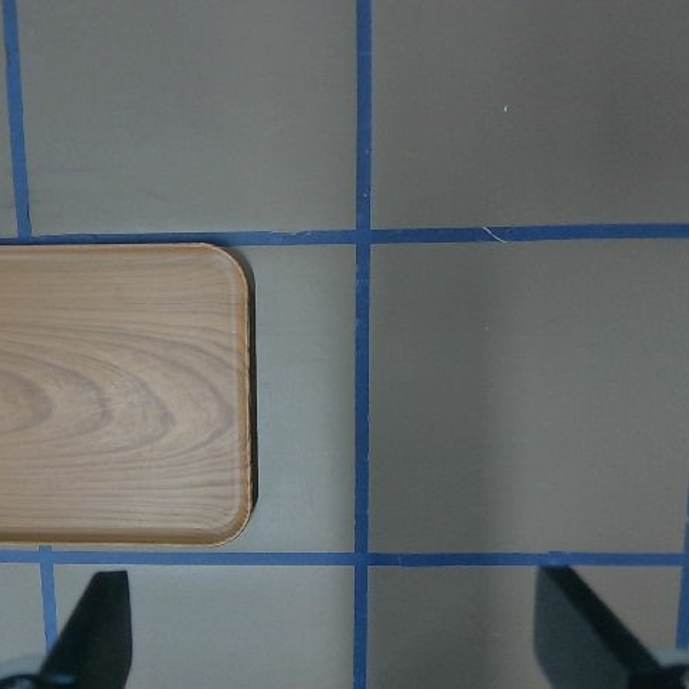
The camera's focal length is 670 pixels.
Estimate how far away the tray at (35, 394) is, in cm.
50.7
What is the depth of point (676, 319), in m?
0.467
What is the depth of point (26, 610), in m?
0.520
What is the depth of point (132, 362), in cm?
48.8
